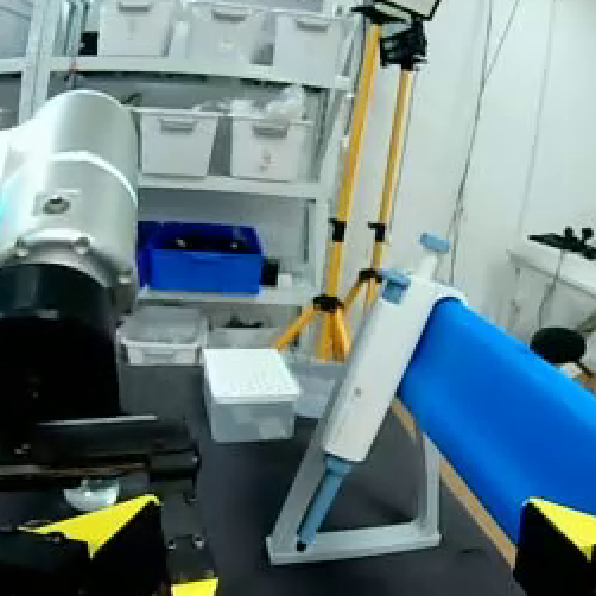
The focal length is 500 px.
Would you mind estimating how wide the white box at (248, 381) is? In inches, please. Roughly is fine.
4 in
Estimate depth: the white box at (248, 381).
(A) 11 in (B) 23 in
(B)
